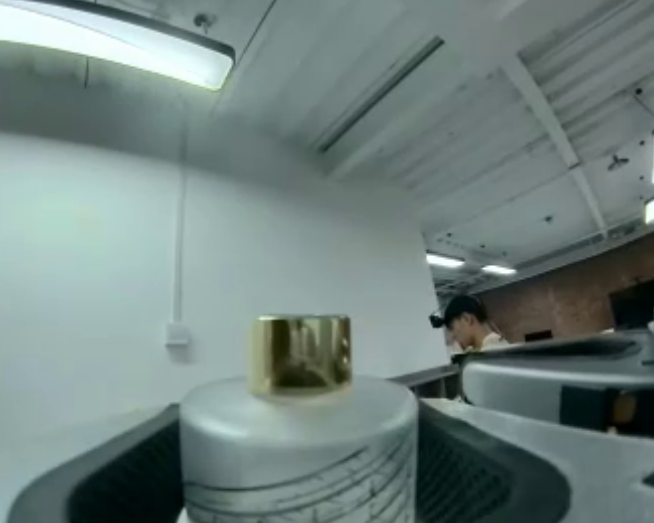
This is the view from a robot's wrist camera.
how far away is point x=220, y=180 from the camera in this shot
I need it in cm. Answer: approximately 146 centimeters
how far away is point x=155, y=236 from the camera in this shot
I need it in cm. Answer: approximately 117 centimeters
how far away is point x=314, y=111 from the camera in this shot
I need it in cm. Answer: approximately 163 centimeters
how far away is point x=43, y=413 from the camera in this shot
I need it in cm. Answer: approximately 71 centimeters
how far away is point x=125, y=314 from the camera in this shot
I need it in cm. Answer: approximately 100 centimeters
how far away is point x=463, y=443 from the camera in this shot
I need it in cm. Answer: approximately 8 centimeters
